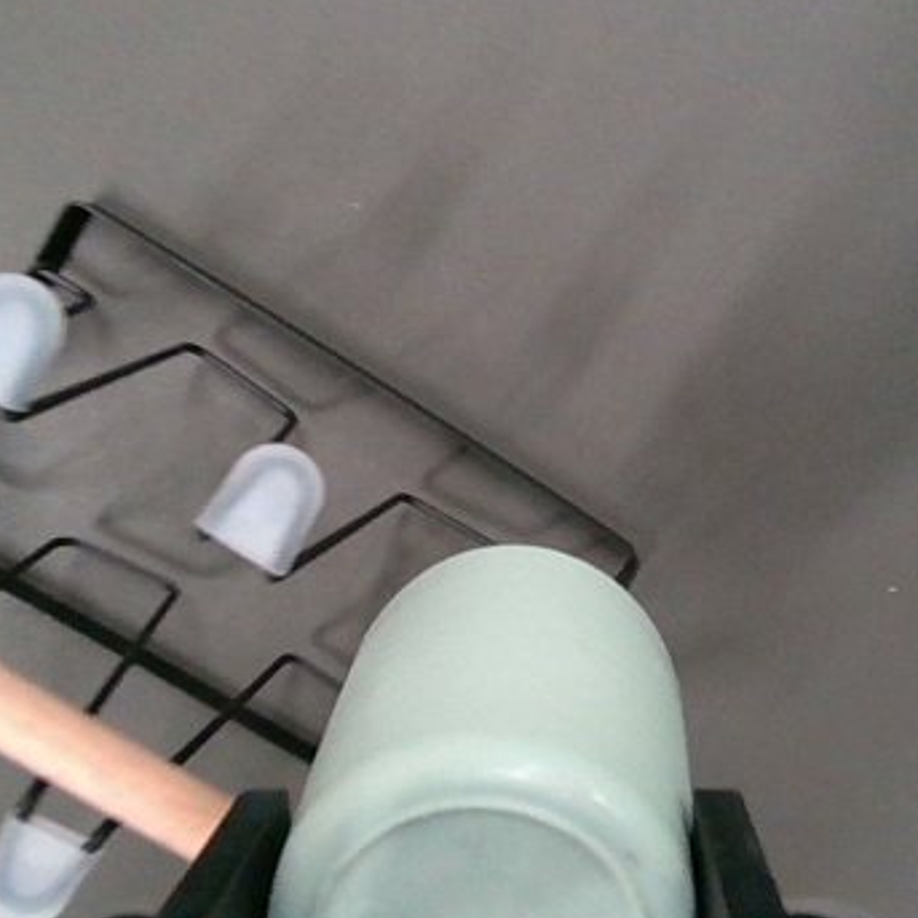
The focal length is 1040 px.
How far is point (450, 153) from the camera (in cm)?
34.9
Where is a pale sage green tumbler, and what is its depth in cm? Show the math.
Pixel: (480, 913)
Opposite edges: (290, 836), (686, 836)
Size in the image = 686 - 290 = 396 px
Actual size ~ 5.3 cm
Distance from the camera = focal length * actual size / size in the image = 1040 * 5.3 / 396 = 13.9 cm
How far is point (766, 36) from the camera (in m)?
0.348
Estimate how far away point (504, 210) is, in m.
0.354
